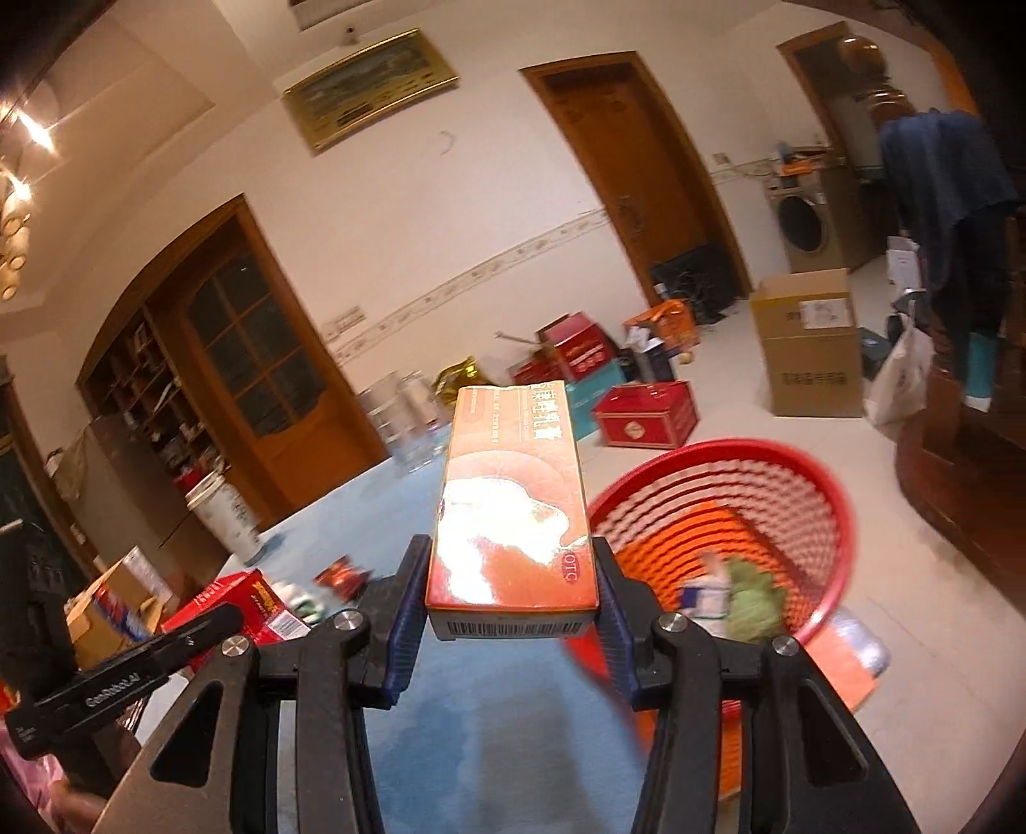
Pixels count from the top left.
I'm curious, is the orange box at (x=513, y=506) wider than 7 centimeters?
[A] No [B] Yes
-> A
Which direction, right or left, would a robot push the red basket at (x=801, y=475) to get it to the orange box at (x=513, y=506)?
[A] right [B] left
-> B
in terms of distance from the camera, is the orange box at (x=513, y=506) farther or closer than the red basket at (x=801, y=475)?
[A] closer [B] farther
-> A
